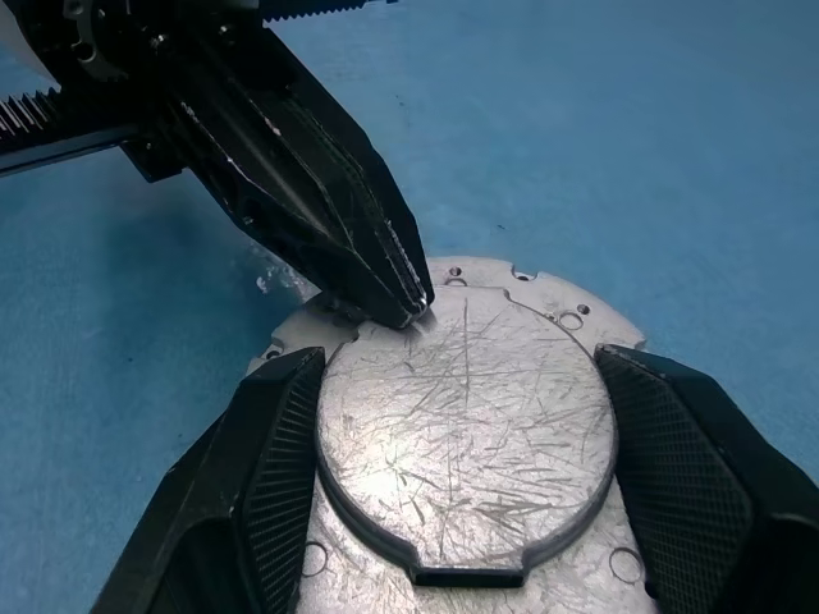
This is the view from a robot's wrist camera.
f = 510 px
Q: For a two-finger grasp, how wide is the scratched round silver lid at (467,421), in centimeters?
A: roughly 5.1 cm
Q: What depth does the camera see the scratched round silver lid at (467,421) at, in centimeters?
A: Looks like 9.0 cm.
